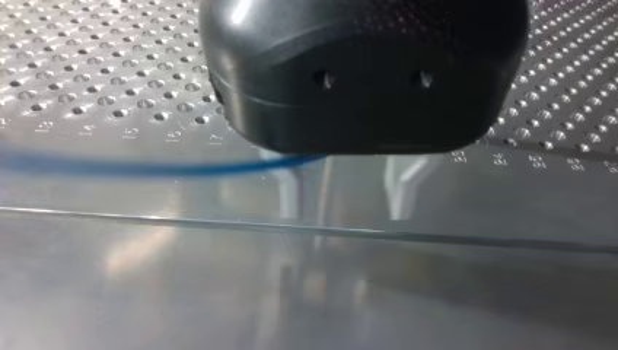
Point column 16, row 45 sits 0.263 m from the camera.
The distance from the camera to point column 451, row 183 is 0.205 m.
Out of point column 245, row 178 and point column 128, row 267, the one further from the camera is point column 245, row 178.
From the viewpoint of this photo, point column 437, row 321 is 0.150 m away.
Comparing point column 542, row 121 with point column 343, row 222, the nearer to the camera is point column 343, row 222.
